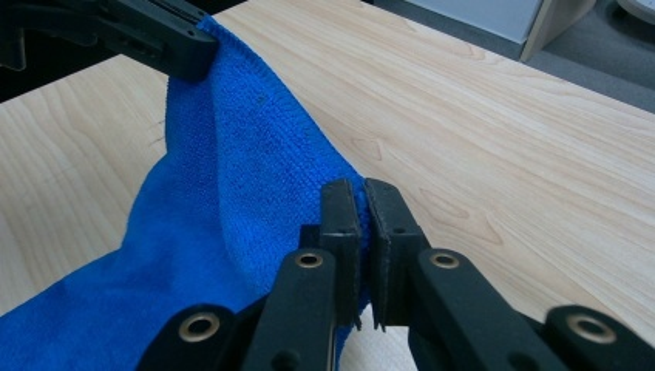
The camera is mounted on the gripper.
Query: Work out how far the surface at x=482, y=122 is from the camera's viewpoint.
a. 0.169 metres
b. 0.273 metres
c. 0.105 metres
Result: b
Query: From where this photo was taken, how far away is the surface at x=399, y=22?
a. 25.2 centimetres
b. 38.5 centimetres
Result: b
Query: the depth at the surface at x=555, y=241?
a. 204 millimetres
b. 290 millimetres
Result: a
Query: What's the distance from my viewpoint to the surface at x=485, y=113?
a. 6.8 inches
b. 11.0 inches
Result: b
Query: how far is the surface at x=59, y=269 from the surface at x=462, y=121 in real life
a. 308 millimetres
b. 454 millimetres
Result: a
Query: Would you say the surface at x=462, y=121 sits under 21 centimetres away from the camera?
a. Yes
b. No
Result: b
